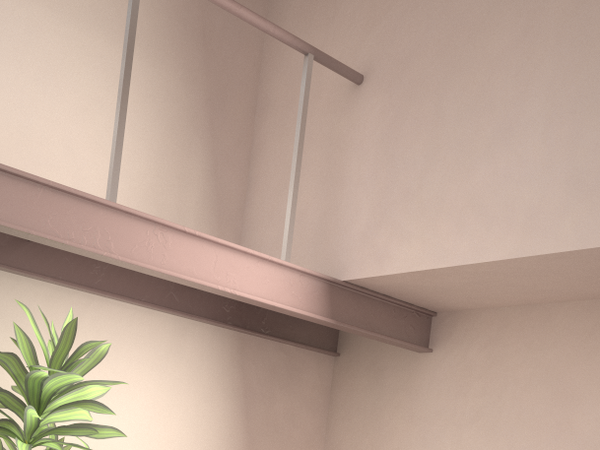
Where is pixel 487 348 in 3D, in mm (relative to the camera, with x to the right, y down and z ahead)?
(913, 579, 4356)

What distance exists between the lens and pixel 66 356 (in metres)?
3.42

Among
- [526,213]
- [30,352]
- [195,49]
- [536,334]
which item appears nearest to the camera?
[30,352]

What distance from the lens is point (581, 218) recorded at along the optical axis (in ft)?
11.1

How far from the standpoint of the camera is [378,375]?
191 inches

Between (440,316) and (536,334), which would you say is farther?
(440,316)

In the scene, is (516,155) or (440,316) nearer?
(516,155)

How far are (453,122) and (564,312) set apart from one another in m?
0.97

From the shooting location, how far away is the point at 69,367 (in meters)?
3.24

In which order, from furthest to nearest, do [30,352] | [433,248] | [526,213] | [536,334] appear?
[536,334] → [433,248] → [526,213] → [30,352]

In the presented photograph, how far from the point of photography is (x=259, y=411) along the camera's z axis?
15.6 ft

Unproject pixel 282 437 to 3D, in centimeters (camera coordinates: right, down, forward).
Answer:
(-10, 113, 482)

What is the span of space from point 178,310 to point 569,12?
7.05 feet

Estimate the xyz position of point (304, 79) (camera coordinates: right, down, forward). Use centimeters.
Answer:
(3, -61, 430)

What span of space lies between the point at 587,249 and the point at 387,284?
1105mm

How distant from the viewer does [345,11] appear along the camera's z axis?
4774mm

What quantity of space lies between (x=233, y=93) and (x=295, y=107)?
376 millimetres

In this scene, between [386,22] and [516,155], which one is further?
[386,22]

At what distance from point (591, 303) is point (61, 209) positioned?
2267 millimetres

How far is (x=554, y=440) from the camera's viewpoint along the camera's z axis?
3.91 meters

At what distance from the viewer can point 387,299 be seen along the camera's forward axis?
444 cm

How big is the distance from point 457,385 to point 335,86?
1.56 m

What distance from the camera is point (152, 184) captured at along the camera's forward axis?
4636 mm
